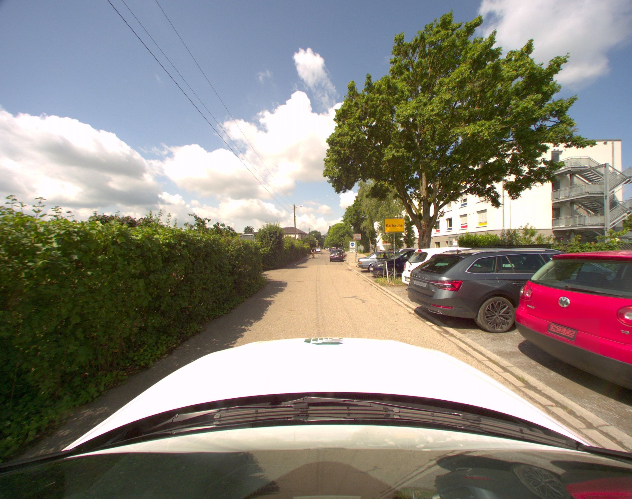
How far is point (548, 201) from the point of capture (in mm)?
24290

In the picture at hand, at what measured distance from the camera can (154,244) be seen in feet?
11.7

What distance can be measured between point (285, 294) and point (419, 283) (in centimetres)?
453

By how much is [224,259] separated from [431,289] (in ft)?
15.8

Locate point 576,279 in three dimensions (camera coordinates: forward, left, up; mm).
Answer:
(3045, -3296, -399)

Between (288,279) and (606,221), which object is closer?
(288,279)

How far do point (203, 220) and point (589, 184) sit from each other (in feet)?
119

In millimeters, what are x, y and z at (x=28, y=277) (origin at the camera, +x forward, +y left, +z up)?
(2018, 2494, -245)

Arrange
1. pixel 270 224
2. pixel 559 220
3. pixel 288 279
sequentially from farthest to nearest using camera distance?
pixel 559 220, pixel 270 224, pixel 288 279

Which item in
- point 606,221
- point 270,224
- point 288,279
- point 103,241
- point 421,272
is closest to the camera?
point 103,241

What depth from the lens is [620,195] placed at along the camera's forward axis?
79.6 feet

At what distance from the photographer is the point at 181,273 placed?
4.09 meters

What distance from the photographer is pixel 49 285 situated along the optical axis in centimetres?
223

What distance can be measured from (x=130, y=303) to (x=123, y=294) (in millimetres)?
379

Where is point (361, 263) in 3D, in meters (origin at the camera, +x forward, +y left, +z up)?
(15.47, -2.71, -0.99)

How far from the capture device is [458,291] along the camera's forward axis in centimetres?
431

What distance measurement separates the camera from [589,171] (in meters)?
22.8

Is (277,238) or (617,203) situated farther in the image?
(617,203)

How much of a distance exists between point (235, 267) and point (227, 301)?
1.07 metres

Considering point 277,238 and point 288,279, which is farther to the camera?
point 277,238

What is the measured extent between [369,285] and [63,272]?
910 centimetres

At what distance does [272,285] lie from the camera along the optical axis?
32.5 ft

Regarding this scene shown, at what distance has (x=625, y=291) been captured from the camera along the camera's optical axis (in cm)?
228
